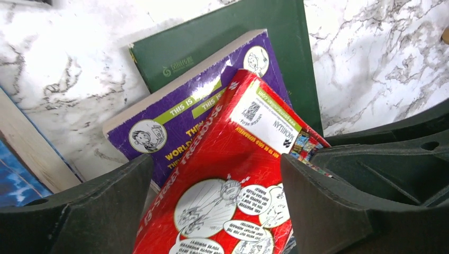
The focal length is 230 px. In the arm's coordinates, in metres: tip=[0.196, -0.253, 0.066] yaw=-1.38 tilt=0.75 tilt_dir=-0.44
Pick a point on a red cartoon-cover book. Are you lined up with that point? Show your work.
Red cartoon-cover book: at (217, 214)
Going straight down, the gripper lands at: (214, 157)
Error right in the image ≈ 0.003 m
Error up in the image ≈ -0.044 m
Image right, in the arm's axes = (cos(yaw), sin(yaw)) = (cos(-1.38), sin(-1.38)) = (0.190, -0.982)
Image up, in the arm's axes = (-sin(yaw), cos(yaw)) = (0.982, 0.190)
Move = error right × image right + error up × image up = 0.003 × (0.190, -0.982) + (-0.044) × (0.982, 0.190) = (-0.043, -0.011) m
Goal = tip + move = (0.196, -0.253) + (-0.043, -0.011) = (0.153, -0.264) m
Length of the move = √((-0.043)² + (-0.011)²) = 0.044 m
Lined up (within 0.02 m)? 0.044 ≥ 0.02, so no
